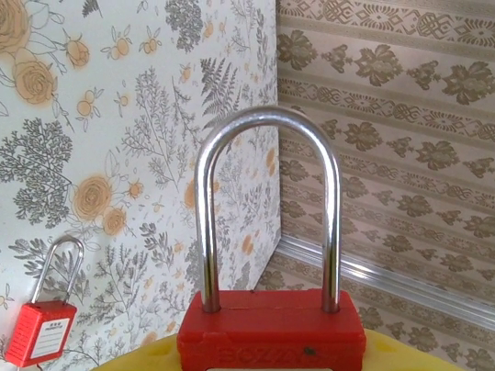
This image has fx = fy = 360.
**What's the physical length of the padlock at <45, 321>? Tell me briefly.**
Physically, the padlock at <45, 321> is about 0.105 m in length.

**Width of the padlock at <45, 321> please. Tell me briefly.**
The breadth of the padlock at <45, 321> is about 0.036 m.

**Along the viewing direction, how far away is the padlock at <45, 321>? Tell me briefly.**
The distance from the camera to the padlock at <45, 321> is 0.280 m.

